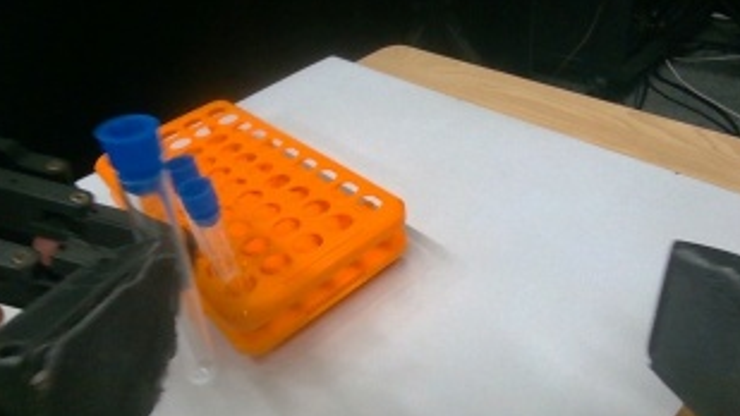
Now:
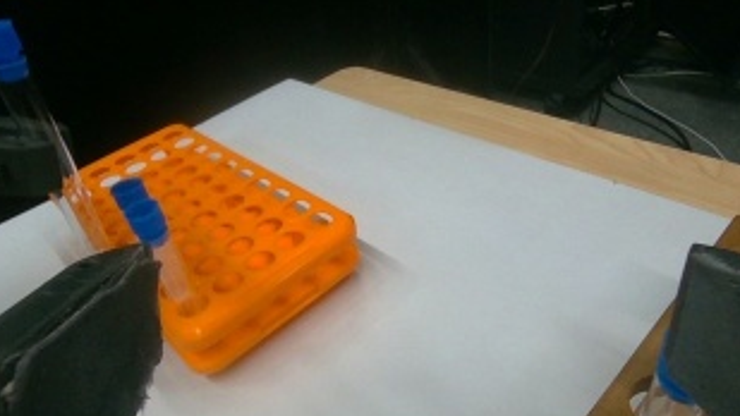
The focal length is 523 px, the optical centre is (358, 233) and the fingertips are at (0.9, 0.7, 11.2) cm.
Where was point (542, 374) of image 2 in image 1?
[597, 371]
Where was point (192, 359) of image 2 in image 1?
[238, 340]
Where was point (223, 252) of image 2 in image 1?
[270, 232]
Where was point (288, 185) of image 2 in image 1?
[335, 166]
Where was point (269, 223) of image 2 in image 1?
[315, 205]
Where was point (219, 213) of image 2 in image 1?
[264, 193]
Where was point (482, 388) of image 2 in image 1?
[533, 382]
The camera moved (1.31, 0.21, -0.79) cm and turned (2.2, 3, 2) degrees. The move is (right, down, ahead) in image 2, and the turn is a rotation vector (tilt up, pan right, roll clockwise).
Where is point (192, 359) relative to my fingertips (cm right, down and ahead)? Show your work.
In image 1: (238, 340)
Lens distortion: small
Without the rotation = (238, 340) rotated by (-2.2, -3, -2) degrees = (212, 367)
Disparity in x = 212 - 192 = 20 px
Pixels from centre = 212 - 358 = -146 px
Depth = (focal length * move right - pixels from centre * move ahead) / disparity = (523 * 1.31 - (-146) * (-0.79)) / 20 = (685.13 - 115.34) / 20 = 569.79 / 20 = 28.5 cm
Right of the camera = (x - centre x) * depth / focal length = (192 - 358) * 28.5 / 523 = -9.0 cm
Down from the camera = (y - centre y) * depth / focal length = (359 - 233) * 28.5 / 523 = 6.9 cm
From the fingertips = (right, down, depth) - fingertips = (-9.0, 6.9, 28.5) - (0.9, 0.7, 11.2) = (-9.9, 6.2, 17.3) cm
Between the fingers? no
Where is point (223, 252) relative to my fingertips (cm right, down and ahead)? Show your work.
In image 1: (270, 232)
Lens distortion: small
Without the rotation = (270, 232) rotated by (-2.2, -3, -2) degrees = (242, 256)
Disparity in x = 242 - 223 = 19 px
Pixels from centre = 242 - 358 = -116 px
Depth = (focal length * move right - pixels from centre * move ahead) / disparity = (523 * 1.31 - (-116) * (-0.79)) / 19 = (685.13 - 91.64) / 19 = 593.49 / 19 = 31.2 cm
Right of the camera = (x - centre x) * depth / focal length = (223 - 358) * 31.2 / 523 = -8.1 cm
Down from the camera = (y - centre y) * depth / focal length = (252 - 233) * 31.2 / 523 = 1.1 cm
From the fingertips = (right, down, depth) - fingertips = (-8.1, 1.1, 31.2) - (0.9, 0.7, 11.2) = (-9.0, 0.4, 20.0) cm
Between the fingers? no
